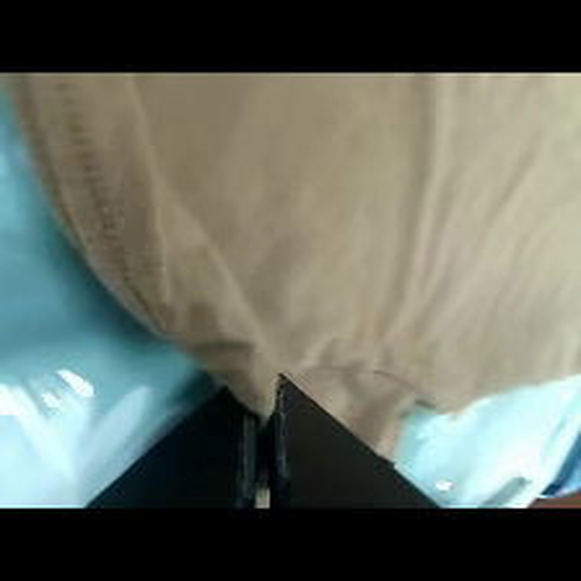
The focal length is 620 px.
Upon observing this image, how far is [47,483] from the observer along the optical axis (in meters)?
0.167

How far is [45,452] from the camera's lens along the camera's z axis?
16.2 cm

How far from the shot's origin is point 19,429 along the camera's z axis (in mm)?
153
